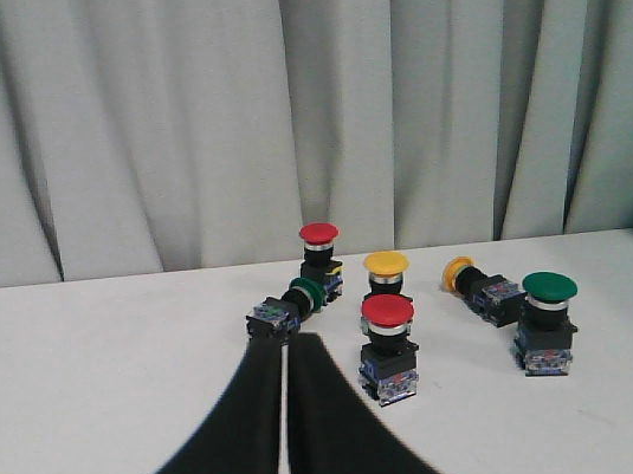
1. If the photo were cut along a vertical line running between the green-capped button seen at x=547, y=286 and the yellow button seen at x=388, y=263, which piece would hold the green-capped button seen at x=547, y=286, the left or right one?
right
2. Between the red button seen at x=388, y=310 and the green-capped button seen at x=547, y=286, which has the larger pixel column number, counting from the image's left edge: the green-capped button seen at x=547, y=286 or the red button seen at x=388, y=310?
the green-capped button
